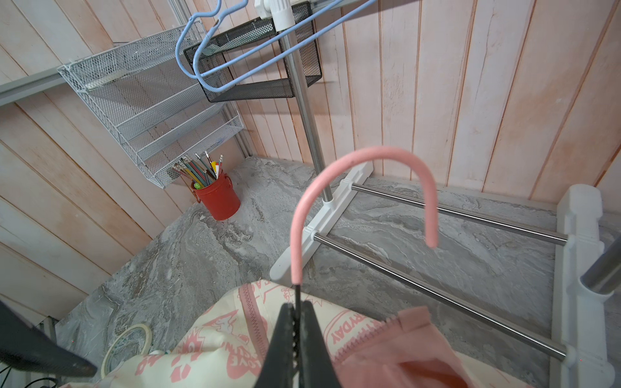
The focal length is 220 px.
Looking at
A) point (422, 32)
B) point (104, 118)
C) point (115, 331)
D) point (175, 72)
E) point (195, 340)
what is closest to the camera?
point (195, 340)

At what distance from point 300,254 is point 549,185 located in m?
0.55

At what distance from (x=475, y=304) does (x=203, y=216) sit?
67.2cm

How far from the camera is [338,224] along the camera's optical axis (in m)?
0.49

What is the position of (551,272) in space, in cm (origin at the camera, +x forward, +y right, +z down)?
(30.9, 36.3, 10.8)

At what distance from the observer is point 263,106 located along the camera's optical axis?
72.1 cm

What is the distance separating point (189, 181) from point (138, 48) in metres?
0.36

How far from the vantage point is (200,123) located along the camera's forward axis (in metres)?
0.68

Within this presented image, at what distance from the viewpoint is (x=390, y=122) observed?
20.09 inches

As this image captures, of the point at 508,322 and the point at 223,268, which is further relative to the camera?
the point at 223,268

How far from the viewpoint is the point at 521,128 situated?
374 millimetres

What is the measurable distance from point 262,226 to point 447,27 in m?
0.53

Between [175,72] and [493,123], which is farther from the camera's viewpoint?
[175,72]

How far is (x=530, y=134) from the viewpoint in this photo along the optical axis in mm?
372

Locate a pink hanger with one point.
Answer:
(335, 164)

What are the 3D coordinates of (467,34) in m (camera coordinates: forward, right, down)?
(0.351, 0.275, -0.237)

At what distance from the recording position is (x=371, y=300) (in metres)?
0.36

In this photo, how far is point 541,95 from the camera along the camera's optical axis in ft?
1.11
